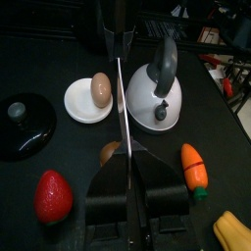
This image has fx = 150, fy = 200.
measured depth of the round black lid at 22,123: 28.2 cm
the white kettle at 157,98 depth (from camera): 30.4 cm
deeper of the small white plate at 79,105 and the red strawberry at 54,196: the small white plate
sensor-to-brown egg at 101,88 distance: 32.7 cm
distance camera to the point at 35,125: 28.8 cm
